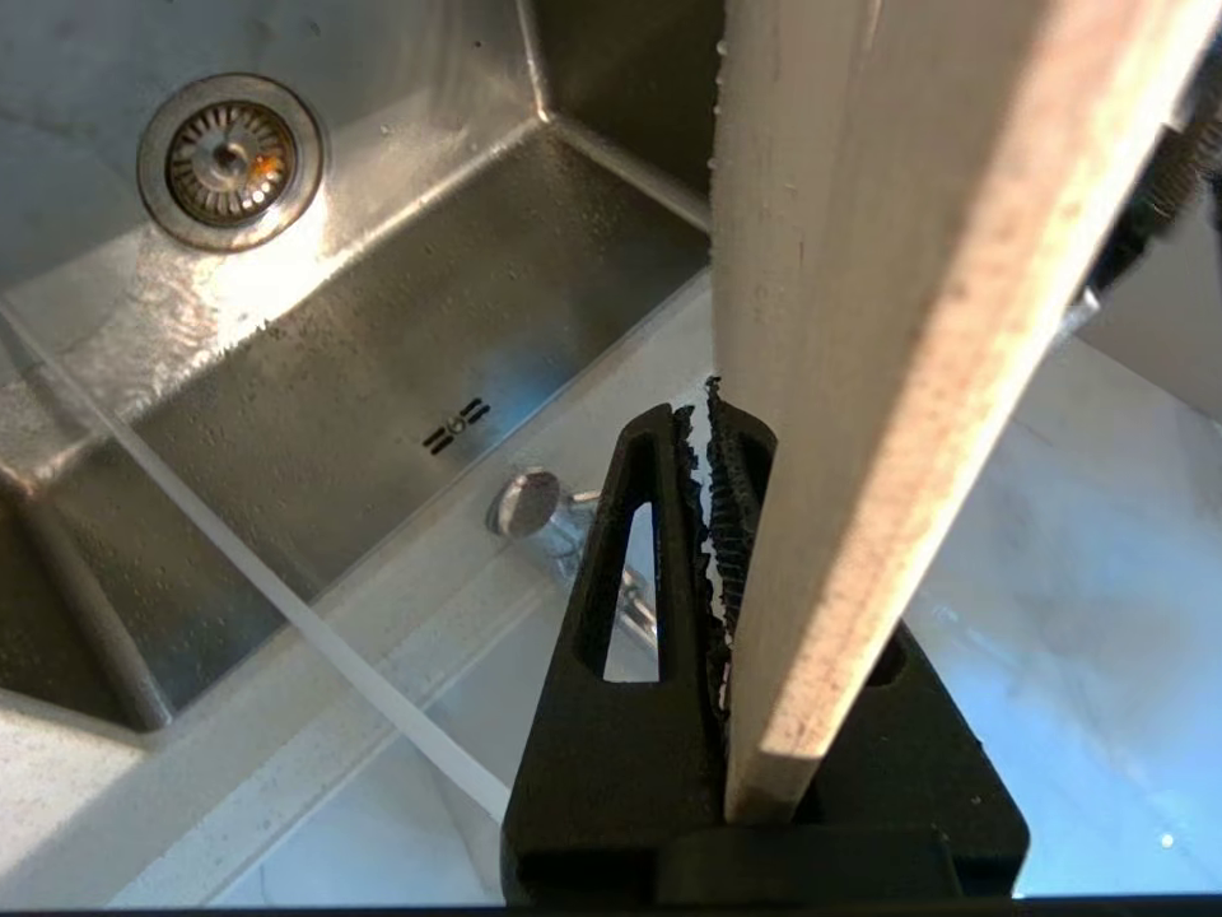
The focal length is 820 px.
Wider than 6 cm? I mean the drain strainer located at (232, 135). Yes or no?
yes
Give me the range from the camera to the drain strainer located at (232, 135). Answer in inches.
19.0
